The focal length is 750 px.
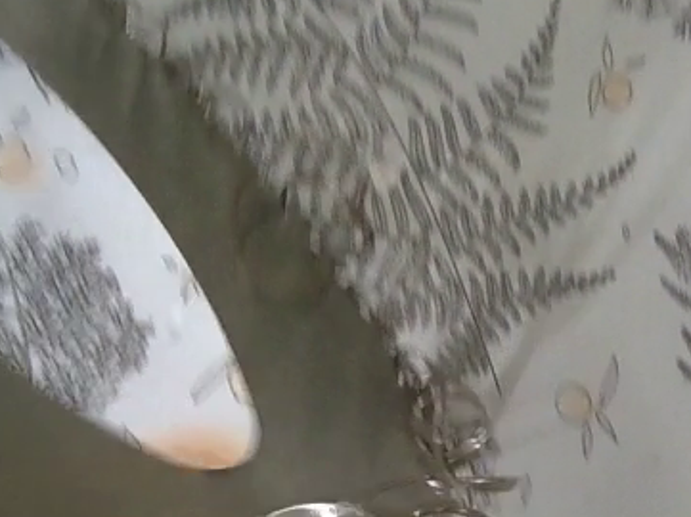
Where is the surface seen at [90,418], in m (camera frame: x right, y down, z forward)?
(-0.057, 0.036, 0.175)

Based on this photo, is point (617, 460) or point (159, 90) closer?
point (617, 460)

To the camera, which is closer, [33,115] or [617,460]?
[617,460]

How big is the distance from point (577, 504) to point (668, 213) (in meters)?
0.069

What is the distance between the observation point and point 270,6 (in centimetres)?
19.1

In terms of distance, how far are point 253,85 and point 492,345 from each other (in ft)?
0.276

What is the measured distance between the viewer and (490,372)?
0.532ft

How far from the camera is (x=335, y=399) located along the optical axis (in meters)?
0.166

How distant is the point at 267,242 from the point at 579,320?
2.88 inches

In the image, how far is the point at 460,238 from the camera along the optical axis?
170 mm

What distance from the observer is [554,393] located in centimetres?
15.9

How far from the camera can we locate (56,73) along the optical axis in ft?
0.643

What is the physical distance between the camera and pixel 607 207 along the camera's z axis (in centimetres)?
16.6

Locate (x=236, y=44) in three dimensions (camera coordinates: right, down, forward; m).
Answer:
(-0.025, -0.051, 0.190)

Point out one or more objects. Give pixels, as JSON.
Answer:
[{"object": "keyring", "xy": [278, 286]}]

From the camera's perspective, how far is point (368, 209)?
17.5cm

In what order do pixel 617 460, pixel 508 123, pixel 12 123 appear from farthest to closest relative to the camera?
pixel 12 123, pixel 508 123, pixel 617 460

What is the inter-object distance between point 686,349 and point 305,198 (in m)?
0.093
